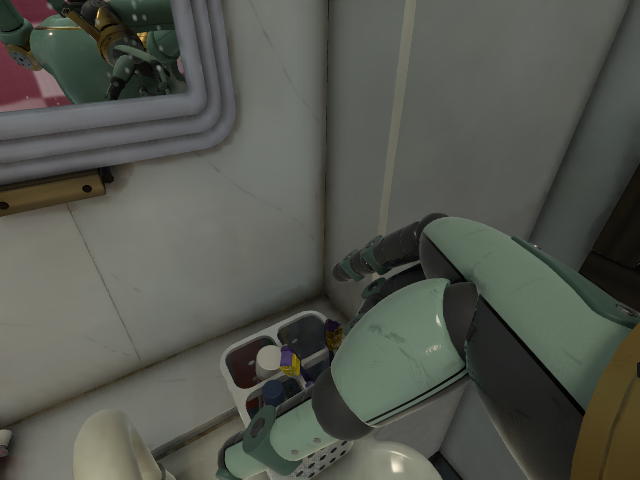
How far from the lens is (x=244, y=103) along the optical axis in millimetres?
349

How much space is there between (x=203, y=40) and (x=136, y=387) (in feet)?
1.309

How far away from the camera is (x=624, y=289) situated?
492mm

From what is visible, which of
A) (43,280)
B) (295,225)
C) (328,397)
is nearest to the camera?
(328,397)

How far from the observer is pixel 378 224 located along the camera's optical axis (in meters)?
0.383

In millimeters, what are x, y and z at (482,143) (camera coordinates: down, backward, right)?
(-116, -413, 196)

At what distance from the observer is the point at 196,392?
1.378 feet

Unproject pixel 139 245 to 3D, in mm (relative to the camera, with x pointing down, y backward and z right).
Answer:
(6, -364, -192)

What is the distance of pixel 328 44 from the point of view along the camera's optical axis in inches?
14.34

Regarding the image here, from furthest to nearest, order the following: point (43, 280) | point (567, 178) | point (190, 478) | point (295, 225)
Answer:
point (567, 178) > point (295, 225) > point (190, 478) > point (43, 280)

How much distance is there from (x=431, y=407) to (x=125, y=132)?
0.860 meters

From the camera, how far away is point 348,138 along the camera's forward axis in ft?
1.257

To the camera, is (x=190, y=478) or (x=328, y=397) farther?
(x=190, y=478)

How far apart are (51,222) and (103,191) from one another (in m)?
0.066

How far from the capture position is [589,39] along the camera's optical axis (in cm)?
42.4

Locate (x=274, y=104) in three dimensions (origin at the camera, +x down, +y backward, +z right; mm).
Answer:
(-145, -366, -49)

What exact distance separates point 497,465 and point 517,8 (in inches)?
40.20

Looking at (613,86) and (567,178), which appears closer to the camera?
(613,86)

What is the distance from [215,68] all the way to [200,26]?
0.106 ft

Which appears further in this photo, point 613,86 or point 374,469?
point 613,86

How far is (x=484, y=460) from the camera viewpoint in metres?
0.928

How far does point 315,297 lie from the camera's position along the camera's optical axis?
556mm

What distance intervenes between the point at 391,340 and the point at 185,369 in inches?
17.41
